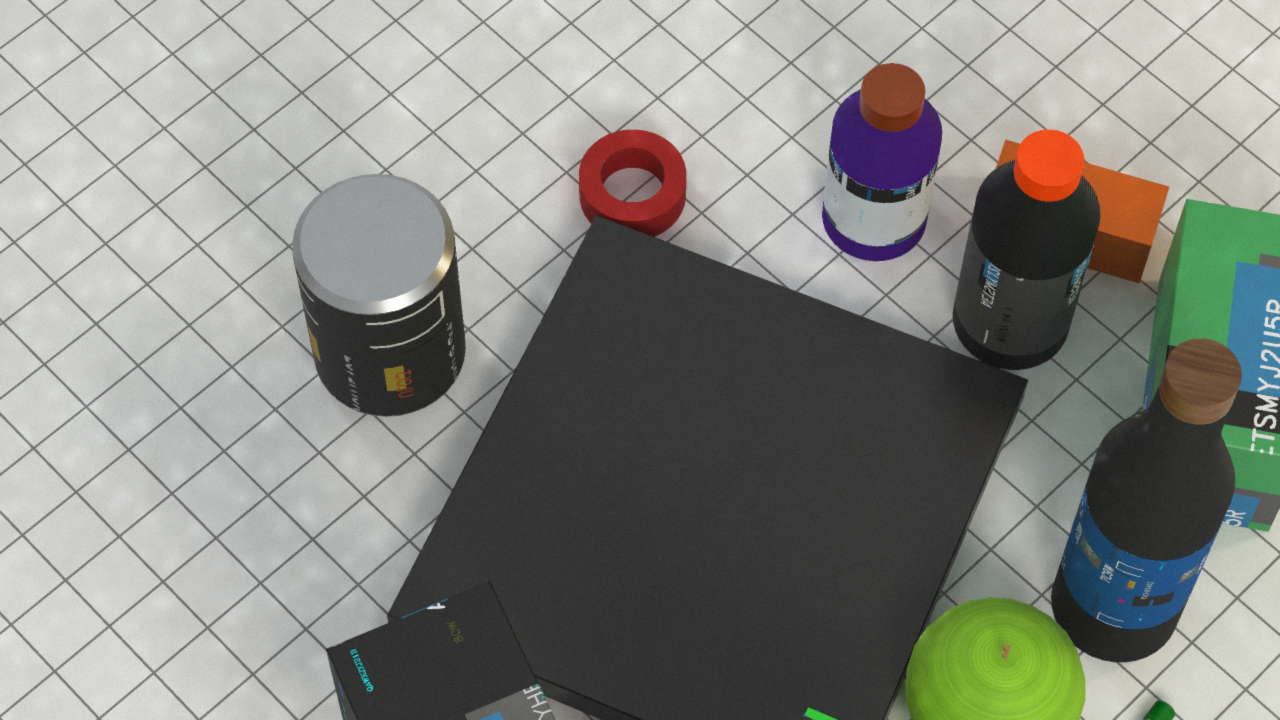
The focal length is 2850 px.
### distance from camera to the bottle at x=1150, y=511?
3.9 ft.

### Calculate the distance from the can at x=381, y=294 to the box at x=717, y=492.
0.6 ft.

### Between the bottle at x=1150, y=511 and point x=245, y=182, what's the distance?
1.7 ft.

